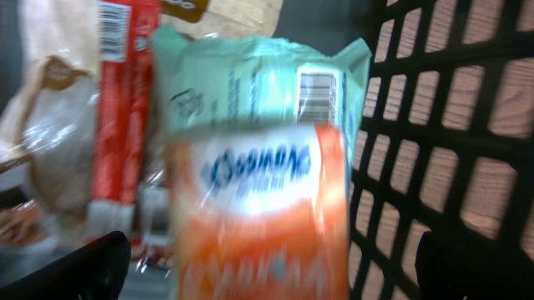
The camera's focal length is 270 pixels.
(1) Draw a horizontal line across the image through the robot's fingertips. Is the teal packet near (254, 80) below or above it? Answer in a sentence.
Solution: The teal packet near (254, 80) appears above the robot's fingertips in the image.
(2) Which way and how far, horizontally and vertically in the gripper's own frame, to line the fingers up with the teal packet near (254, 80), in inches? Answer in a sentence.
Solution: In gripper coordinates, pointing the fingers straight at the teal packet near (254, 80) calls for a shift of 0.1 in left and 2.1 in up.
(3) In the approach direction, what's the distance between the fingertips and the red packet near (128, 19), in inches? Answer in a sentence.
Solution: Only counting the approach direction, the red packet near (128, 19) is forward of the fingertip plane by 3.9 in.
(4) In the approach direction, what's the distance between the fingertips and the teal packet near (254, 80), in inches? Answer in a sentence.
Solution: Only counting the approach direction, the teal packet near (254, 80) is forward of the fingertip plane by 0.9 in.
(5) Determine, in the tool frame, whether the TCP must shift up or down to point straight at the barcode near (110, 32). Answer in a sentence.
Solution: For pointing at the barcode near (110, 32), the required vertical shift in the tool frame is up.
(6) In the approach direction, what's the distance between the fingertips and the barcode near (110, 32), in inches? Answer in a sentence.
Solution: Only counting the approach direction, the barcode near (110, 32) is forward of the fingertip plane by 3.8 in.
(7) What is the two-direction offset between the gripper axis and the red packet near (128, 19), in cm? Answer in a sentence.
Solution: Aligning the claw with the red packet near (128, 19) in the gripper frame takes 7.9 cm left and 7.2 cm up.
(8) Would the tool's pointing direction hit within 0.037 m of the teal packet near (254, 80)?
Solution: no
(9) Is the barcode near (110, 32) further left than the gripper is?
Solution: yes
